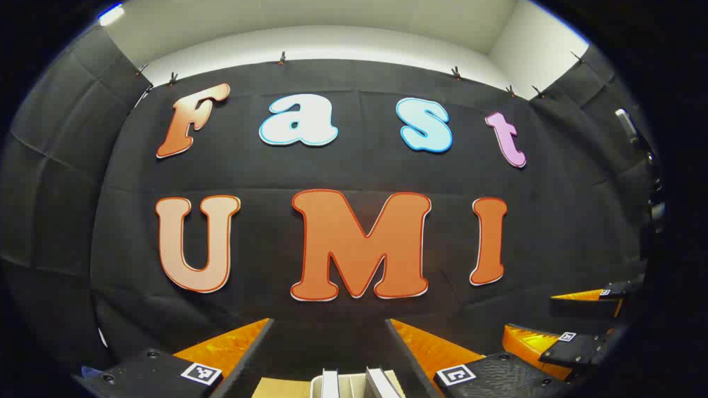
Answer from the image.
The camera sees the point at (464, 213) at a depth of 614mm.
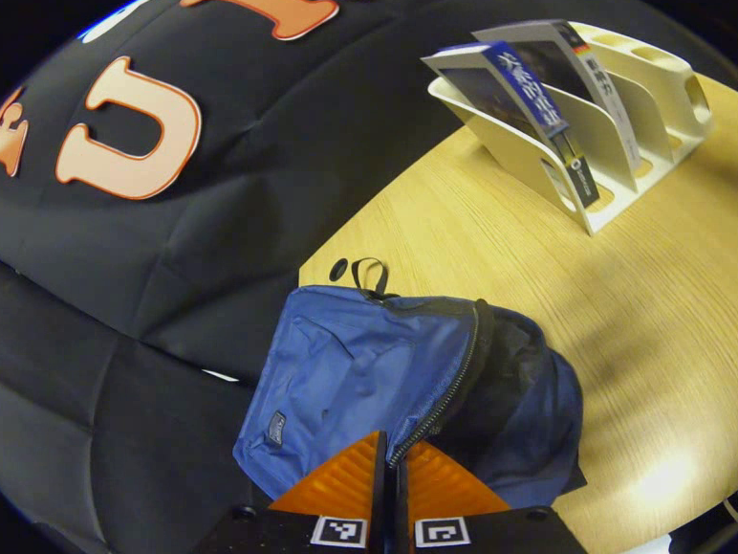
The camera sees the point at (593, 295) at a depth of 246mm.
